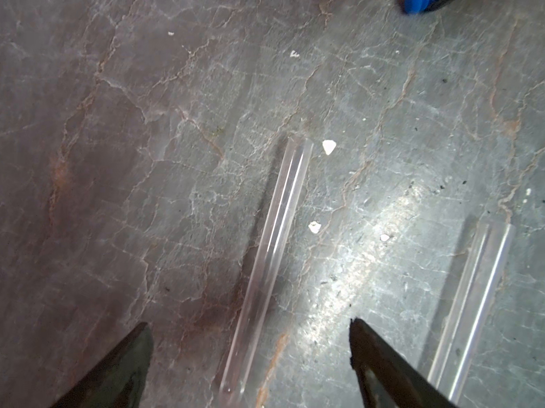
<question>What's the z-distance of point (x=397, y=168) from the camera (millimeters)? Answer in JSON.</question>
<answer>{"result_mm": 153}</answer>
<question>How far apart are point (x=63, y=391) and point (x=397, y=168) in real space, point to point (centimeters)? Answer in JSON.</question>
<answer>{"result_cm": 24.2}</answer>
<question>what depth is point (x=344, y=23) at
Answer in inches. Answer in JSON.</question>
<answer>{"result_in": 6.0}</answer>
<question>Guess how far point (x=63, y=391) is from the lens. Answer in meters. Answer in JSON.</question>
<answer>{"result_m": 0.128}</answer>
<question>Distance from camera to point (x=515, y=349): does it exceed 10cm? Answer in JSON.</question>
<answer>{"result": true}</answer>
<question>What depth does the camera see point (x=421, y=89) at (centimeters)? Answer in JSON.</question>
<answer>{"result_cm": 15.7}</answer>
